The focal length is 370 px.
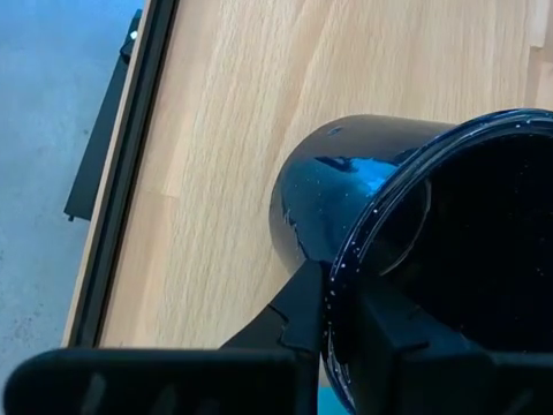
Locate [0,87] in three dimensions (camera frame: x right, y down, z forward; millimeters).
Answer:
(-920, -402, 1290)

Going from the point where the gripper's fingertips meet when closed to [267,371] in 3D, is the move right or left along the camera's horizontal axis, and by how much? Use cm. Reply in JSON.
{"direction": "left", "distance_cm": 1.7}

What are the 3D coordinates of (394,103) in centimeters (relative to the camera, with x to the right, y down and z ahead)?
(7.4, -6.5, 23.0)

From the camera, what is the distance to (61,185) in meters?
1.24

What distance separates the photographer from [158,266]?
0.38 m

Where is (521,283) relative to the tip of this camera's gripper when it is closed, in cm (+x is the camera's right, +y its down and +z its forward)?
(7.7, 0.9, 2.8)

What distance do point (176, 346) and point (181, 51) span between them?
0.31 metres

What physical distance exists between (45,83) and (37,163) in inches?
10.62

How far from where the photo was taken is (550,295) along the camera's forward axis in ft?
0.42

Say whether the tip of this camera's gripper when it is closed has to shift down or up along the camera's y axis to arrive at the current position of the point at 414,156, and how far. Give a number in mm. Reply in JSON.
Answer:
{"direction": "up", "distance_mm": 32}

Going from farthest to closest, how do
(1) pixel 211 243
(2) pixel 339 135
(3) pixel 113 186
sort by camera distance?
(3) pixel 113 186, (1) pixel 211 243, (2) pixel 339 135

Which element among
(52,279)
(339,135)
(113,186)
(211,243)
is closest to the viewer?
(339,135)

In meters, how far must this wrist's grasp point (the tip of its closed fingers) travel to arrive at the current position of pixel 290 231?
0.05

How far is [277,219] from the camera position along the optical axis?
0.18m

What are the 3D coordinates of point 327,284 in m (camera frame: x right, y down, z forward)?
(0.012, 0.018, 0.089)

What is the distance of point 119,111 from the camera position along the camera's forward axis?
397 mm

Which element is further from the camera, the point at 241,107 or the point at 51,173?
the point at 51,173

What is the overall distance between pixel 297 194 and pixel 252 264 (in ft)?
0.26

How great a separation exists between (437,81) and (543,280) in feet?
0.48

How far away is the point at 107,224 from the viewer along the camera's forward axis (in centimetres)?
37.3

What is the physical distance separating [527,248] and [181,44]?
38.2cm

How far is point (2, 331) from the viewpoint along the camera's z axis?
3.894ft

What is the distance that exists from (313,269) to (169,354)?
0.06 metres

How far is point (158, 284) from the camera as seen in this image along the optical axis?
0.37 meters

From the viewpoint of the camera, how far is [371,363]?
0.07 meters

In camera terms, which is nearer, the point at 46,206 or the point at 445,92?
the point at 445,92

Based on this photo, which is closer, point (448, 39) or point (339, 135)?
point (339, 135)
